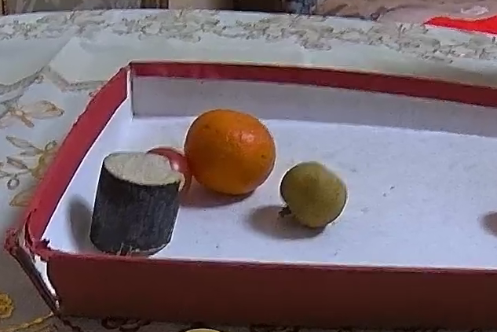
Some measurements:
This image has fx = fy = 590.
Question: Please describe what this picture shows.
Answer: A shallow red-edged box with a white interior rests on a floral-patterned cloth and holds an orange fruit, a greenish-brown round fruit, a dark cylindrical piece with a pale top, and a partly hidden red round object.

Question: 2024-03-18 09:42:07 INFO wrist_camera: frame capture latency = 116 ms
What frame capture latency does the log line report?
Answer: The log line reports a frame capture latency of 116 ms.

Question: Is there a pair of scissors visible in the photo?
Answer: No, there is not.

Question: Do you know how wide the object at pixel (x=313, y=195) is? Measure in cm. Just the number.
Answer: 2.8

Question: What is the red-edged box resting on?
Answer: A floral-patterned cloth.

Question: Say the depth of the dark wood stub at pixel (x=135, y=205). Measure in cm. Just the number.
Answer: 22.7

